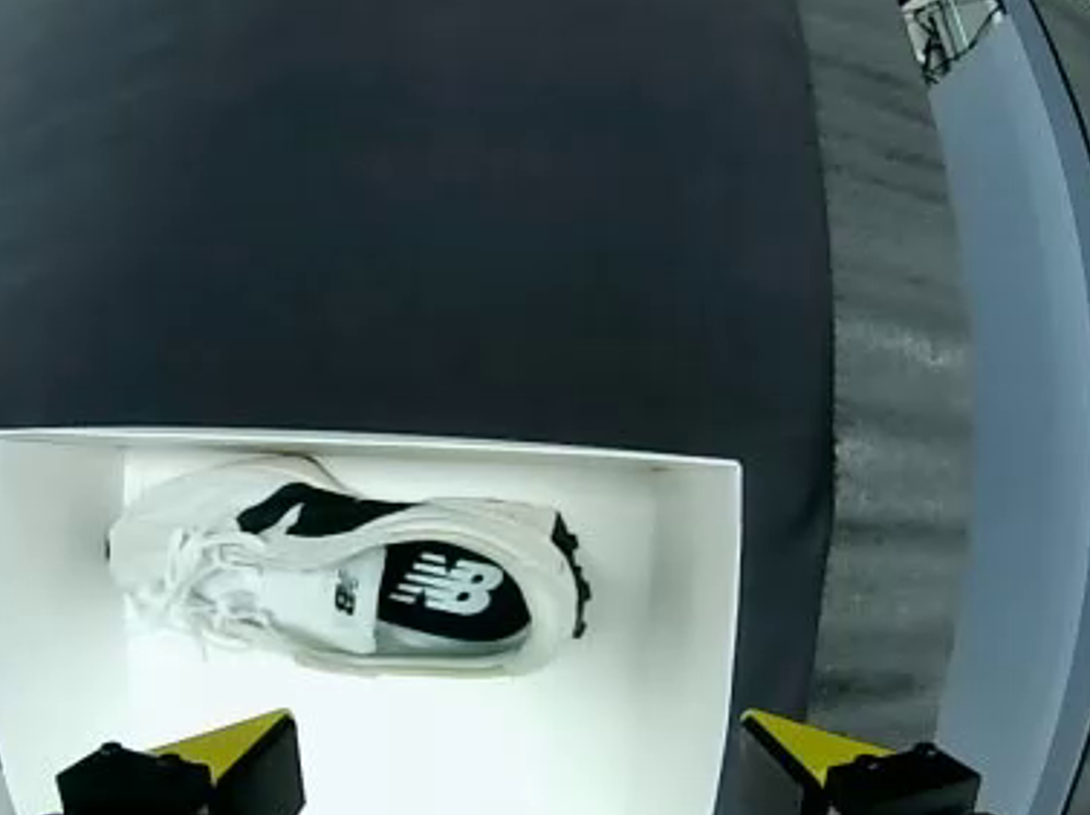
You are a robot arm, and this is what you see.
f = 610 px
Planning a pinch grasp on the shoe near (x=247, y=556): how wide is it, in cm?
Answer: 9 cm
